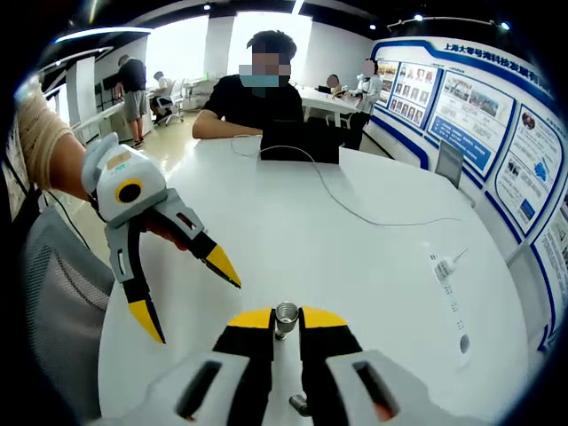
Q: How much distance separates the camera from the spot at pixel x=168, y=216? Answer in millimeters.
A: 165 millimeters
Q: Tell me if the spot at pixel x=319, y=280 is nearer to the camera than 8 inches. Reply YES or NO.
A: NO
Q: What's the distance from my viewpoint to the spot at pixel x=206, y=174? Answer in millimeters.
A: 397 millimeters
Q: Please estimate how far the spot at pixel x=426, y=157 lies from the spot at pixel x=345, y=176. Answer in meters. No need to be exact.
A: 2.36 meters
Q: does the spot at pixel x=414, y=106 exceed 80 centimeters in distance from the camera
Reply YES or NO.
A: YES
